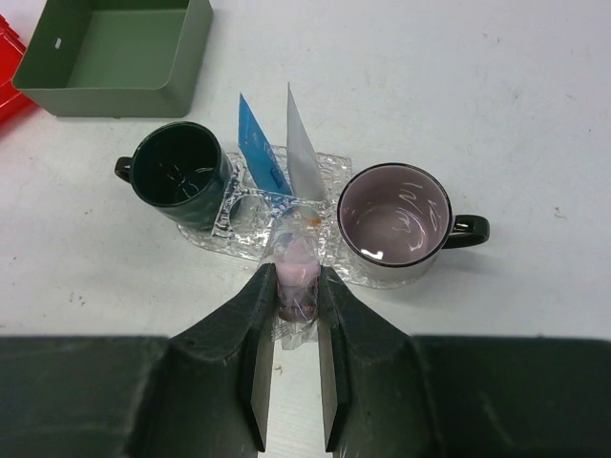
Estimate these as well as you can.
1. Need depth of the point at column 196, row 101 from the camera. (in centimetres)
47.2 cm.
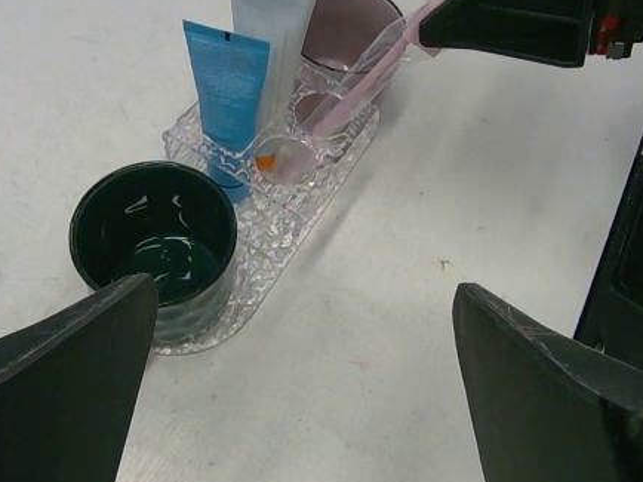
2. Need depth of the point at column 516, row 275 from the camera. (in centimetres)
43.7 cm.
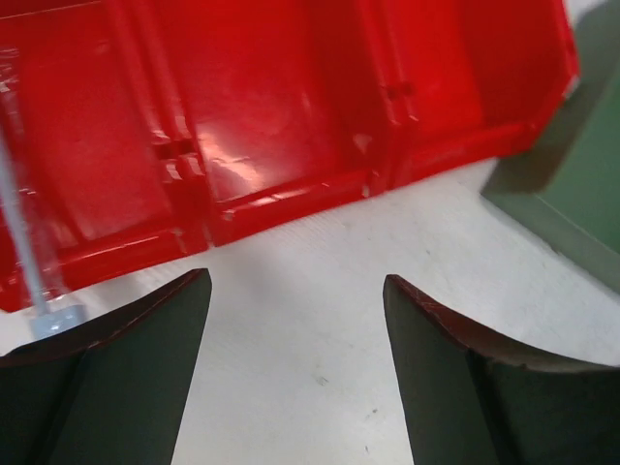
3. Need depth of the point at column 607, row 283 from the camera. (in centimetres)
33.4 cm.
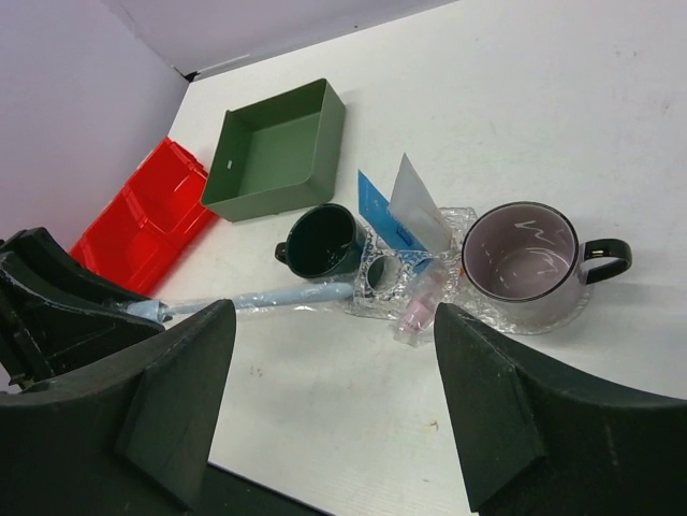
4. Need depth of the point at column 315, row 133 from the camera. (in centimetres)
66.4 cm.
